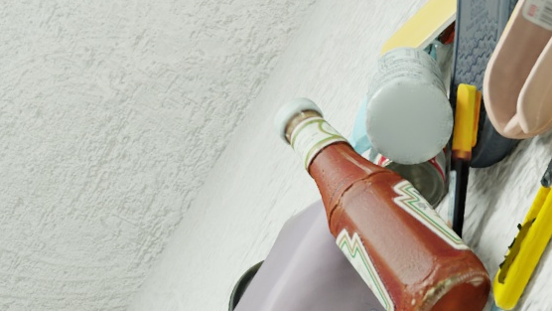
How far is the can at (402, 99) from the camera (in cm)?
65.5
